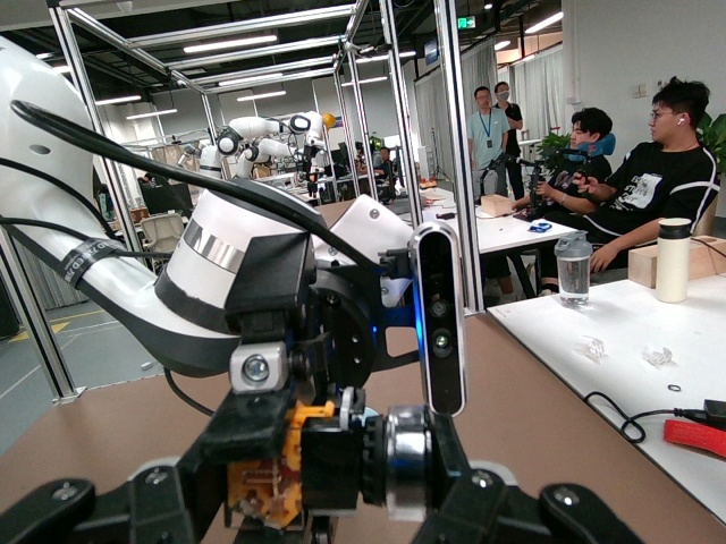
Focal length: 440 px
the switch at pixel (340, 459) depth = 12.7 cm.
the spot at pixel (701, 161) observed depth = 191.6 cm.
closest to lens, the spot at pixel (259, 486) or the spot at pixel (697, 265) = The spot at pixel (259, 486).
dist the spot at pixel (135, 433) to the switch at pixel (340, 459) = 96.9 cm.
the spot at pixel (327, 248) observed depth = 23.9 cm.
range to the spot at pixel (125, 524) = 10.1 cm.
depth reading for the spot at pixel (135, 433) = 91.9 cm.
